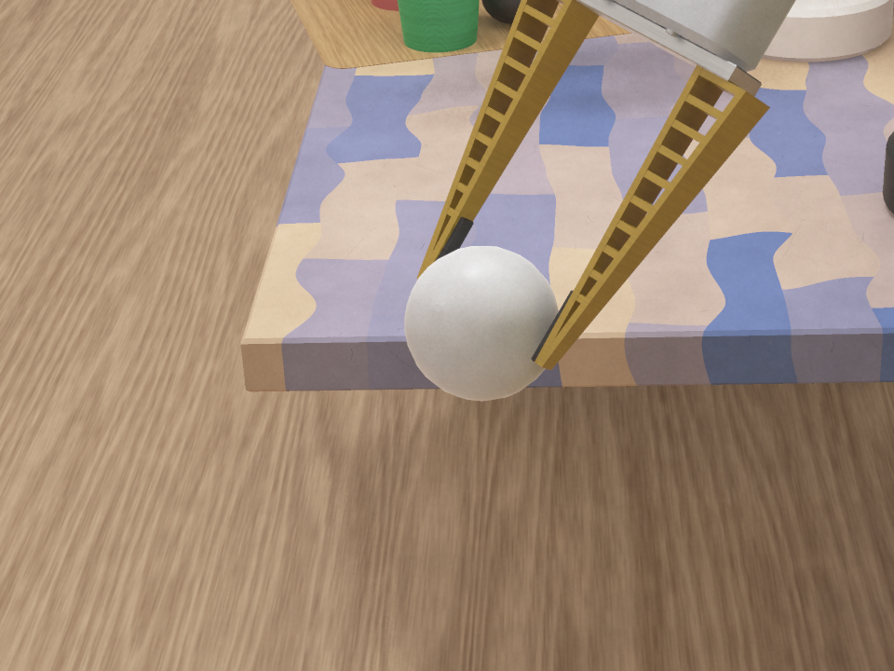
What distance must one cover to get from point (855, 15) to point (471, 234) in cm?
34.3

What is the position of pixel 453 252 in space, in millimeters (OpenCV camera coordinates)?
(3, -30, 659)

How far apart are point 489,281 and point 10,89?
2617 mm

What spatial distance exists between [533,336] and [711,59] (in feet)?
0.375

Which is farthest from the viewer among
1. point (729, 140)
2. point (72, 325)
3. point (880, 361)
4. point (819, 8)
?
point (72, 325)

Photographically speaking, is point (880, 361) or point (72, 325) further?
point (72, 325)

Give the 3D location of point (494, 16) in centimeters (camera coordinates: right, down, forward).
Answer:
(3.3, -21.8, 124.2)

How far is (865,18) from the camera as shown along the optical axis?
3.786ft

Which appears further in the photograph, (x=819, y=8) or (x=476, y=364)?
(x=819, y=8)

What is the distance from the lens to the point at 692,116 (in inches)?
24.83

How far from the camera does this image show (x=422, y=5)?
3.914 feet

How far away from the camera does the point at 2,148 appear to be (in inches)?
113.32

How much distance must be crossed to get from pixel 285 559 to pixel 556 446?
0.349m

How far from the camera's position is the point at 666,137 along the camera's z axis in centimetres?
62.6

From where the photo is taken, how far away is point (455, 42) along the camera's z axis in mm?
1208

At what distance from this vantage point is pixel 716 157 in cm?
62.4

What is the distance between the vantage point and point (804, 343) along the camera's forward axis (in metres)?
0.855

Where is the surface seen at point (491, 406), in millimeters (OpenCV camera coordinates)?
(51, 83, 2111)

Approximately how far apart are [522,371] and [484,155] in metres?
0.084

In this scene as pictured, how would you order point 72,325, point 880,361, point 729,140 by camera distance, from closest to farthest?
point 729,140 → point 880,361 → point 72,325

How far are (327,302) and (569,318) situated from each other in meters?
0.279

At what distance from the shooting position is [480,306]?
25.07 inches
